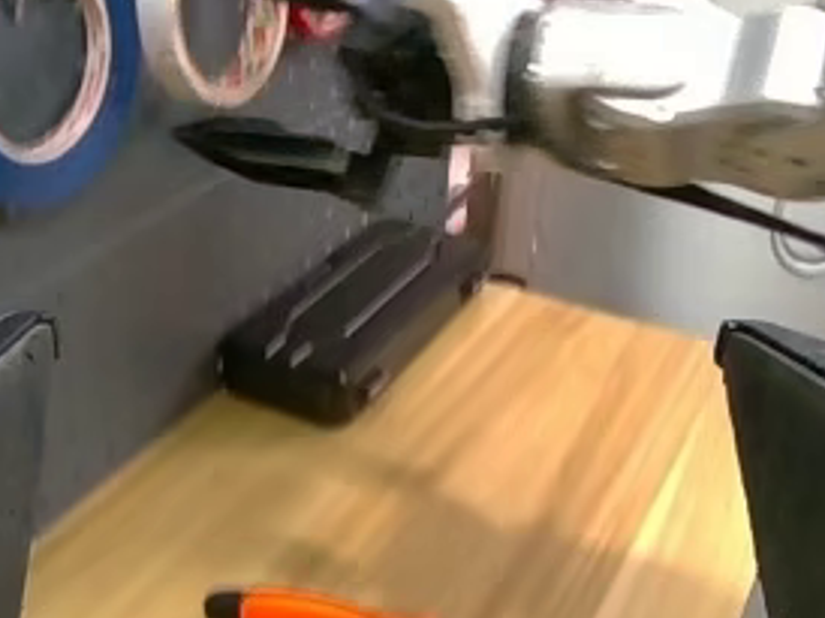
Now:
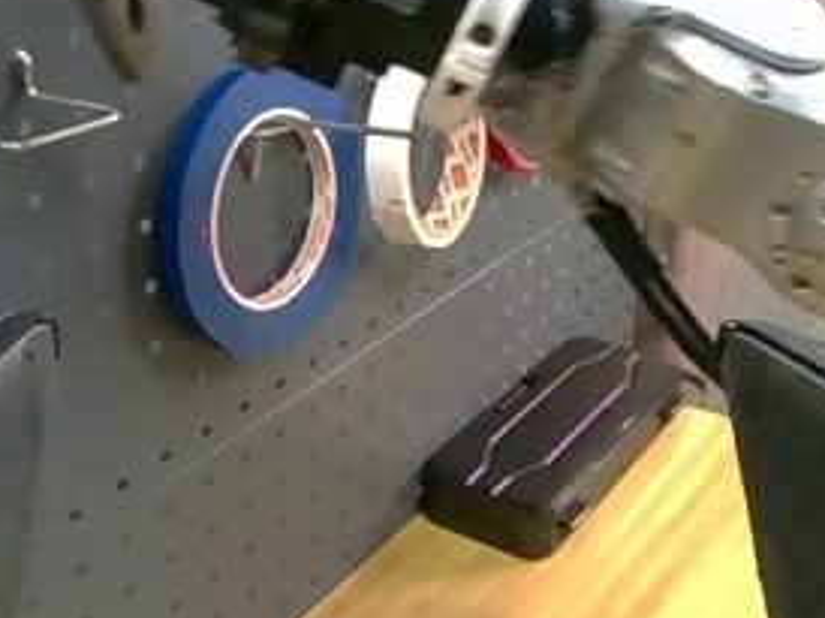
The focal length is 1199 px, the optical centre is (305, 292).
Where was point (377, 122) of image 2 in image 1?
out of view
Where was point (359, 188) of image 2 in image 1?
[135, 37]
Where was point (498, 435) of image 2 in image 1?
[299, 309]
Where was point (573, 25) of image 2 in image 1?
moved
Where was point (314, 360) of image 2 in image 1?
[94, 220]
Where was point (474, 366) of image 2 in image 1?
[274, 240]
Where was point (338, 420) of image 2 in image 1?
[126, 287]
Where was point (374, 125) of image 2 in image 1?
out of view
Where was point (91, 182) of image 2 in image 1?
out of view
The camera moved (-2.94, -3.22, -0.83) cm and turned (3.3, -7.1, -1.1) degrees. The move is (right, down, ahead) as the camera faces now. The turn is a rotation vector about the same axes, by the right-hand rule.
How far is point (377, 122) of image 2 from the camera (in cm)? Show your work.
In image 1: out of view, so can't triangulate
Estimated depth: about 50.3 cm
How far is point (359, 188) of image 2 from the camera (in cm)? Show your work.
In image 1: (135, 37)
Lens distortion: small
Without the rotation = (135, 37) rotated by (-3.3, 7.1, 1.1) degrees = (290, 109)
Parallax in y = 109 - 188 = -79 px
Pixels from centre = 109 - 292 = -183 px
Depth = (focal length * move down - pixels from centre * move ahead) / parallax = (1199 * (-3.22) - (-183) * (-0.83)) / (-79) = (-3860.78 - 151.89) / (-79) = -4012.67 / (-79) = 50.8 cm
